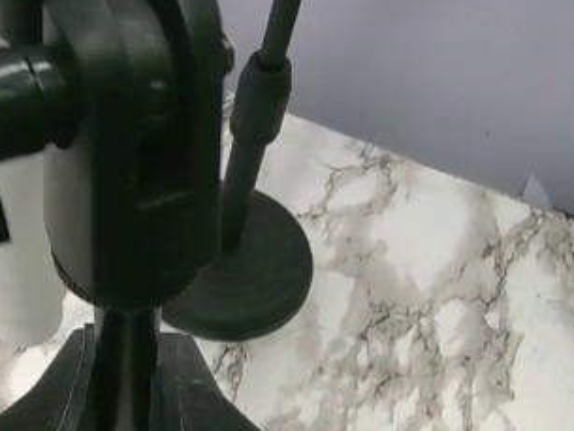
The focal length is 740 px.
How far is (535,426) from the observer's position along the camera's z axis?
422 millimetres

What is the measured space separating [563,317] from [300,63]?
0.248 meters

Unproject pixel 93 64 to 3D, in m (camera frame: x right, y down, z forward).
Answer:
(-0.019, -0.015, 0.072)

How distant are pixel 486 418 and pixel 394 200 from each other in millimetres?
157

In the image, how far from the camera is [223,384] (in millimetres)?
391

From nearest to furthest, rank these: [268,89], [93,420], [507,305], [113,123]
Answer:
[113,123] → [93,420] → [268,89] → [507,305]

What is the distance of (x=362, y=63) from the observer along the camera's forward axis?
54.4 centimetres

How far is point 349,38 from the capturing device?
534 mm

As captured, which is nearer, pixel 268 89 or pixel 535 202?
pixel 268 89

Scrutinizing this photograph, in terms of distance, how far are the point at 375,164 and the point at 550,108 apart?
12.1 centimetres

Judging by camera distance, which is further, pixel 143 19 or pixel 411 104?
pixel 411 104

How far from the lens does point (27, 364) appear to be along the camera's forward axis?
371mm

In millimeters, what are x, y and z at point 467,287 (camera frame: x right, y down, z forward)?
(109, 45, 476)

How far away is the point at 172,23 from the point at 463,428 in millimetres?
375

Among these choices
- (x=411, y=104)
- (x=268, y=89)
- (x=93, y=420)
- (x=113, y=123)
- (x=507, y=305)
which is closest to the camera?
(x=113, y=123)

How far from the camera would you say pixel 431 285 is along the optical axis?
0.471 metres

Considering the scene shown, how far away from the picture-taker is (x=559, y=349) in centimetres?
46.0

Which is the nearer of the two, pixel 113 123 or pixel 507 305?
pixel 113 123

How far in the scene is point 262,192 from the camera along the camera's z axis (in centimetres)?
48.8

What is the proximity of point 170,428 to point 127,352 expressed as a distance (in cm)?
2.5

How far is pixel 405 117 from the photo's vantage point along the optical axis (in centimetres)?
56.4

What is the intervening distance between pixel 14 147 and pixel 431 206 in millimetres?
459

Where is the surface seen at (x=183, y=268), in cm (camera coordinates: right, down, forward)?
(-1.3, 0.6, 9.0)
